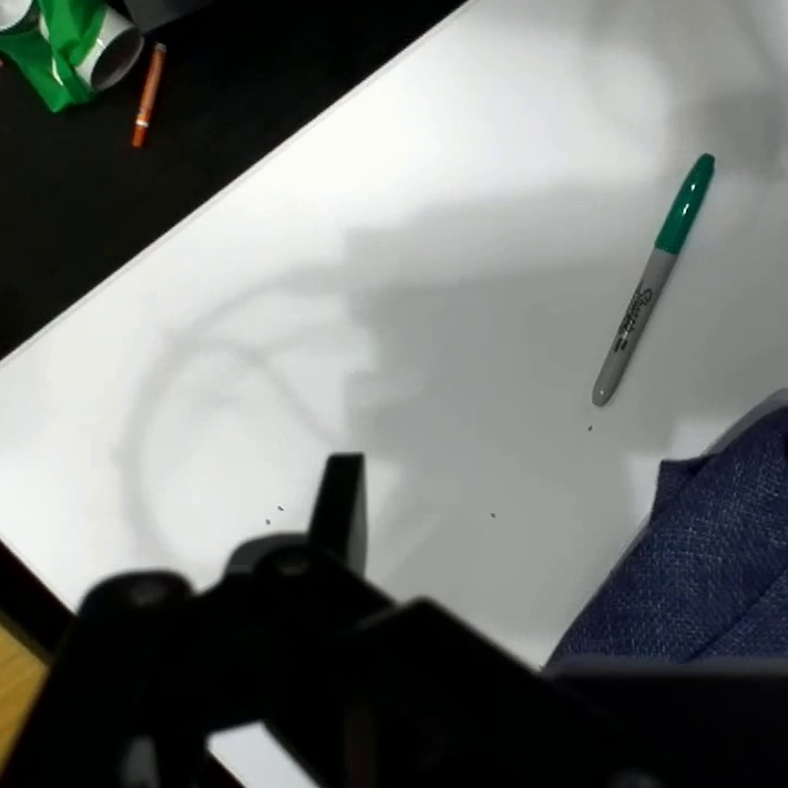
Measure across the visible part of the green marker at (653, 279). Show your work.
Physical size ≈ 13.4 cm
Opposite edges: (598, 406), (708, 154)
Apparent size = √((708 - 598)² + (406 - 154)²) = 275 px
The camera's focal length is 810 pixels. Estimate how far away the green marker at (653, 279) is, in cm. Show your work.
Distance from the camera = focal length · physical size / apparent size = 810 · 13.4 / 275 = 39.5 cm
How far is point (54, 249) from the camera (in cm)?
111.6
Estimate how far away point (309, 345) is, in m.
0.414
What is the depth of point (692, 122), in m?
0.399
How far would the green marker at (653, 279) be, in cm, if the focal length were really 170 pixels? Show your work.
Distance from the camera = focal length · physical size / apparent size = 170 · 13.4 / 275 = 8.3 cm
